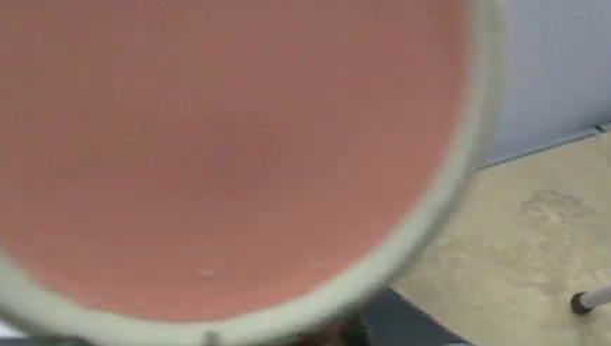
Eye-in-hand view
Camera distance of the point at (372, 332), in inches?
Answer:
Around 3.2in
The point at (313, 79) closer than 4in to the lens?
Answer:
Yep
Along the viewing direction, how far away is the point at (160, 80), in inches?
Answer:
Around 2.7in
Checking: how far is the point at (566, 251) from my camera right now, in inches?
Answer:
Around 25.8in
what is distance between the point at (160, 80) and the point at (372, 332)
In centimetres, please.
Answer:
Around 4.3cm
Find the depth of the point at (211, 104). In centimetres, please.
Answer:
Around 7.0cm
